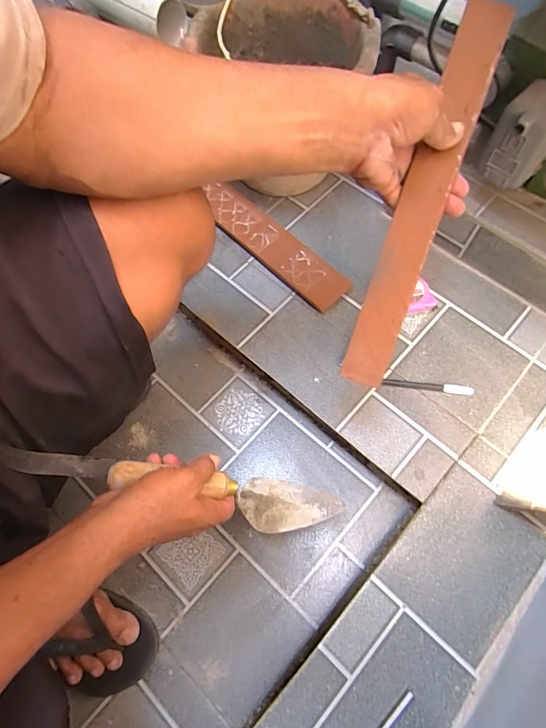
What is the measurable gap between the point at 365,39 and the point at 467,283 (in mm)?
400

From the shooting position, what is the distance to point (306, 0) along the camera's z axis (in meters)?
0.648

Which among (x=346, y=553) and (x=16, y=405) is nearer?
(x=16, y=405)

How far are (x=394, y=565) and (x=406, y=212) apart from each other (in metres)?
0.413

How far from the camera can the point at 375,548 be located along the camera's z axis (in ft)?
1.706

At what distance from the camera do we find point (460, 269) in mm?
653

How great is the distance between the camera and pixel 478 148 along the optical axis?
0.624m

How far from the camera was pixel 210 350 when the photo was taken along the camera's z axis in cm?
68.1

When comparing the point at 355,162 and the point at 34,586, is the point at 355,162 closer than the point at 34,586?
No

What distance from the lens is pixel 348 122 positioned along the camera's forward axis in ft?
1.029

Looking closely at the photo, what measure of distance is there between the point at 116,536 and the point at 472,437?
472 mm

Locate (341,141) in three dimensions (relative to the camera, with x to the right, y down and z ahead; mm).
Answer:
(56, -178, 322)

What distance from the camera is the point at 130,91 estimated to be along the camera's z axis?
0.268 meters

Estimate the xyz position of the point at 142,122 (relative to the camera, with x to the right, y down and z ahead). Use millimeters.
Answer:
(-89, -163, 275)

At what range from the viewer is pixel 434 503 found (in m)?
0.486

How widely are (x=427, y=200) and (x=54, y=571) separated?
0.463m

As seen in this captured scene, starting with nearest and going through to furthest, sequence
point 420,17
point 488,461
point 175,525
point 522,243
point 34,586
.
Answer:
point 34,586, point 175,525, point 488,461, point 522,243, point 420,17

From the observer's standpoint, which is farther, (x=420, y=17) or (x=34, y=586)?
(x=420, y=17)

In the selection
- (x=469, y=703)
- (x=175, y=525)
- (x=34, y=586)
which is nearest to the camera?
(x=34, y=586)

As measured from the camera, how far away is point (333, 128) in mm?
314

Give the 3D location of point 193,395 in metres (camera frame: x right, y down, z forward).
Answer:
(-0.134, 0.056, 0.641)

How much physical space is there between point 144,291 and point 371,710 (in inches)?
20.18

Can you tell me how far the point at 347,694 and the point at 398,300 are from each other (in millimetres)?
446
